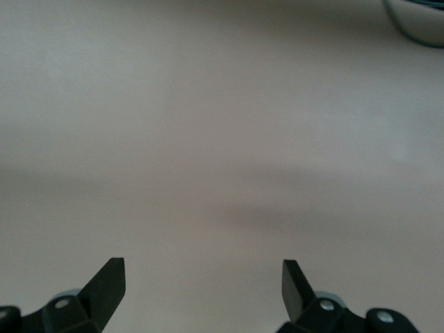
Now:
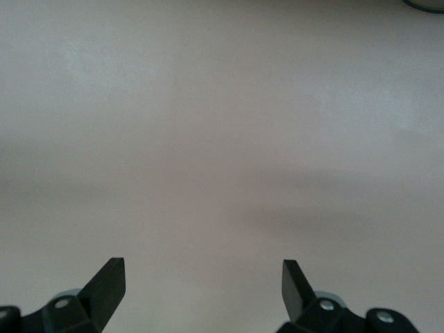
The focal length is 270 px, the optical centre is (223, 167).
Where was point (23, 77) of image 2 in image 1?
[2, 94]
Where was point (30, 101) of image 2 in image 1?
[8, 121]
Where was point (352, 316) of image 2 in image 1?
on the gripper
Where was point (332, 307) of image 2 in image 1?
on the gripper
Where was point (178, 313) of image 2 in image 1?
out of view
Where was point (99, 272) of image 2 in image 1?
on the gripper
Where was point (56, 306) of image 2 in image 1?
on the gripper
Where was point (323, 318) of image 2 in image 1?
on the gripper
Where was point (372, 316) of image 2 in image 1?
on the gripper
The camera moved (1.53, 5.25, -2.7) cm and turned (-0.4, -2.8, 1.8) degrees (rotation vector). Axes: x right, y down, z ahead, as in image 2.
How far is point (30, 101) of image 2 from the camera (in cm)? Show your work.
In image 1: (8, 121)
Lens distortion: small
Without the rotation = (8, 121) rotated by (0.4, 2.8, -1.8) degrees = (27, 127)
Parallax in y = 127 − 101 = 26 px
Pixels from centre = 127 − 167 = -40 px
Depth = (focal length × move down − pixels from centre × move ahead) ÷ parallax = (270 × 5.25 − (-40) × (-2.7)) ÷ 26 = (1417.5 − 108) ÷ 26 = 1309.5 ÷ 26 = 50.4 cm
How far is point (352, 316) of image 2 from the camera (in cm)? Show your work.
In image 1: it moves with the camera, so can't triangulate
Depth ≈ 10.4 cm
